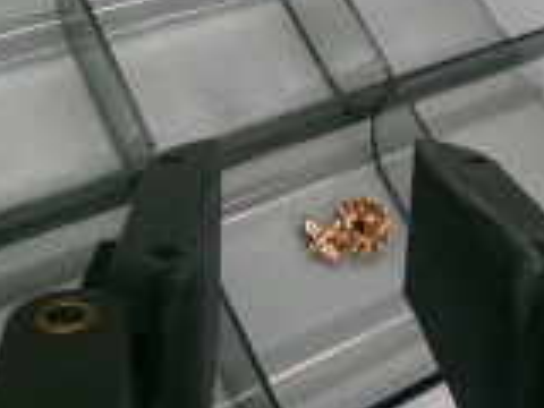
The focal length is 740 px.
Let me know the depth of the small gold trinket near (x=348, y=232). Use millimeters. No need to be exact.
178 millimetres

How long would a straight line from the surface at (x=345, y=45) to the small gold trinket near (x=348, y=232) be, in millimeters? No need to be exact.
46 millimetres

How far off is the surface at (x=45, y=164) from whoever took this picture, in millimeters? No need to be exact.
168 millimetres

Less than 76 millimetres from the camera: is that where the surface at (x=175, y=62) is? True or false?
false

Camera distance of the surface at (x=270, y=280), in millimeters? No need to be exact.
170 millimetres

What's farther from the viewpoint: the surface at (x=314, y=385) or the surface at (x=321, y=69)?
the surface at (x=321, y=69)

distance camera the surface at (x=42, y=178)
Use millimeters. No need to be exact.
166 millimetres

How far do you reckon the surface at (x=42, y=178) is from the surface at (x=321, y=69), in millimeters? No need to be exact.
77 millimetres

